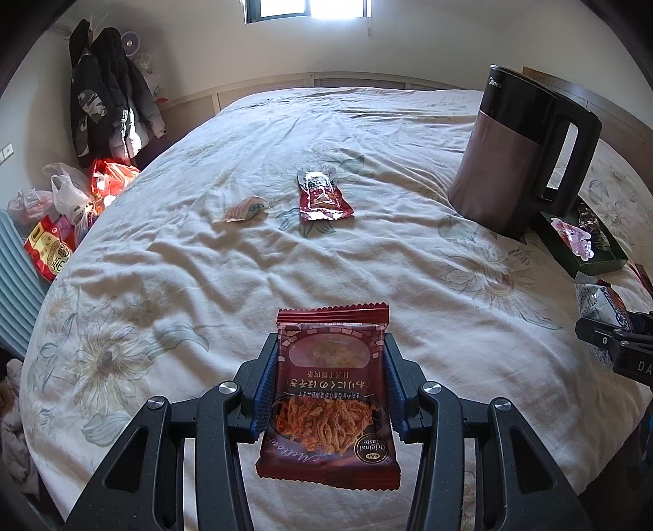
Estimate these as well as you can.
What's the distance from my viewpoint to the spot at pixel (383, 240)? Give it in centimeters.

26.0

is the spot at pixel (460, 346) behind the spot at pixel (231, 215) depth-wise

no

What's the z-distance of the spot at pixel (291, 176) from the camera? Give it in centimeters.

37.2

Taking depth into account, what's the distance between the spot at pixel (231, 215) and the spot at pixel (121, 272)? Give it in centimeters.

17.0

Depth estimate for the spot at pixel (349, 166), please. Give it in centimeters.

39.9

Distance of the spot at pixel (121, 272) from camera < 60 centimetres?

yes

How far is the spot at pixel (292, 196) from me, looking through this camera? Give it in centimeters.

33.4

